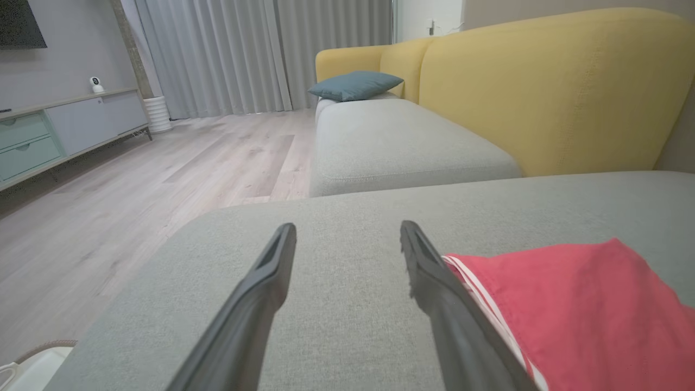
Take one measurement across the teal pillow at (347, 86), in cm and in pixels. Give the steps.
Physical size ≈ 63.7 cm
Edges: (309, 89), (402, 82)
Size in the image = √((402 - 309)² + (89 - 82)²) = 93 px
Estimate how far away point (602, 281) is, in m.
0.203
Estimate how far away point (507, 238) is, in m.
0.331
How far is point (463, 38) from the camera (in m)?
1.084
